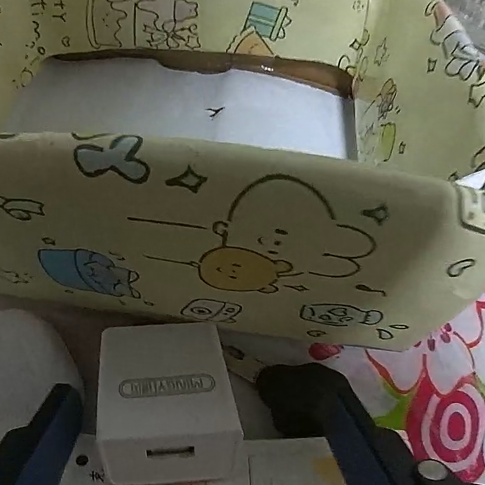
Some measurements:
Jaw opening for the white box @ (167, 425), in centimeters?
about 3.8 centimeters

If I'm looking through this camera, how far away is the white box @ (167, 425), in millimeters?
about 99 millimeters

